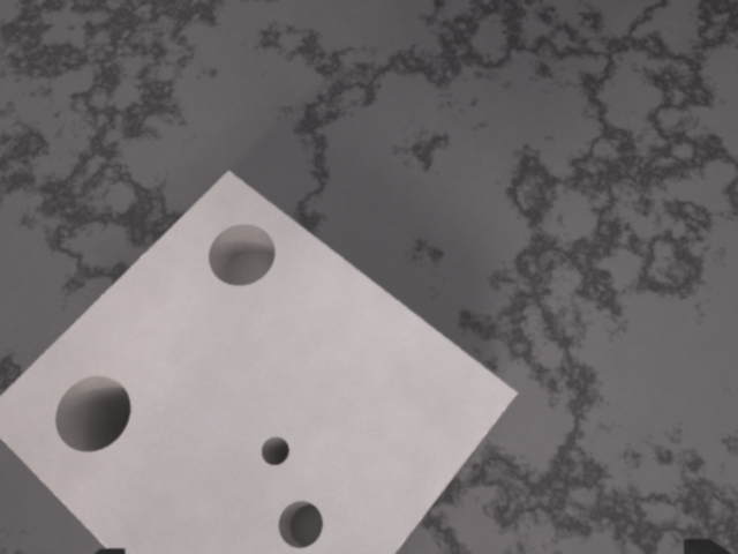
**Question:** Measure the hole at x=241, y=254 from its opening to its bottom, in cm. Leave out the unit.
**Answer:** 2.2

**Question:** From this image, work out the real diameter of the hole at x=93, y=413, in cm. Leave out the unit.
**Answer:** 2.3

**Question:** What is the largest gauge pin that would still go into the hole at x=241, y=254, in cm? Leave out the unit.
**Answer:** 2.2

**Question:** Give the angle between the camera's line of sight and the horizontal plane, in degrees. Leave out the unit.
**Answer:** 69

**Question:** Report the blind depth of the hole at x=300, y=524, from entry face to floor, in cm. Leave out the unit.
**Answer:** 2.3

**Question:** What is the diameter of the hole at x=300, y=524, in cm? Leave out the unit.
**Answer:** 1.3

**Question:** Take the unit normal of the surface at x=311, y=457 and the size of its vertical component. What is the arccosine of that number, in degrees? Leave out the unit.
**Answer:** 0

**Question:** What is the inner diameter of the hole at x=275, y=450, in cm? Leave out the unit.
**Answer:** 0.8

